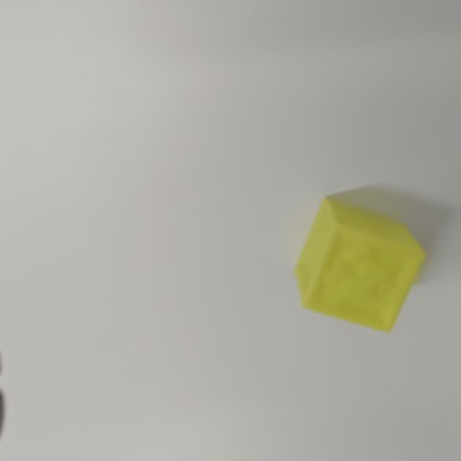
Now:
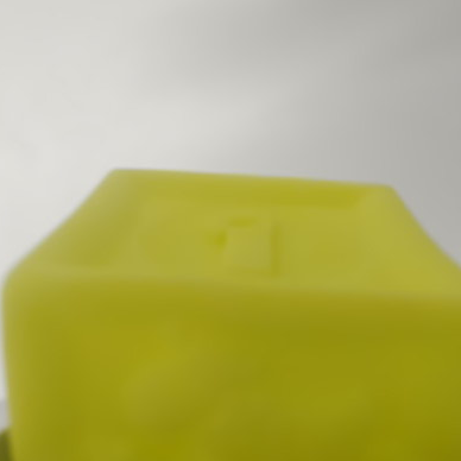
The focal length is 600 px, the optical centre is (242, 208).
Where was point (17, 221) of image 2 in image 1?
[108, 276]
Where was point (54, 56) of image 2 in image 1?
[193, 145]
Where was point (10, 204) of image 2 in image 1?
[107, 260]
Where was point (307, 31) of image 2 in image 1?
[425, 185]
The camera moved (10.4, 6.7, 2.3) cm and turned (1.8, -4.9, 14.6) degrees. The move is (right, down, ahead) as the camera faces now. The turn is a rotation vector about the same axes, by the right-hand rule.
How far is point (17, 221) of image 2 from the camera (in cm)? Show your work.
In image 1: (108, 276)
Lens distortion: small
Without the rotation = (108, 276) rotated by (-1.8, 4.9, -14.6) degrees = (183, 319)
Disparity in x = 183 - 17 = 166 px
Pixels from centre = 183 - 242 = -59 px
Depth = (focal length · move right - pixels from centre · move ahead) / disparity = (600 · 10.4 - (-59) · 2.3) / 166 = (6240 - (-135.7)) / 166 = 6375.7 / 166 = 38.4 cm
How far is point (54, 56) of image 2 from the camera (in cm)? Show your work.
In image 1: (193, 145)
Lens distortion: small
Without the rotation = (193, 145) rotated by (-1.8, 4.9, -14.6) degrees = (232, 172)
Disparity in x = 232 - 54 = 178 px
Pixels from centre = 232 - 242 = -10 px
Depth = (focal length · move right - pixels from centre · move ahead) / disparity = (600 · 10.4 - (-10) · 2.3) / 178 = (6240 - (-23)) / 178 = 6263 / 178 = 35.2 cm
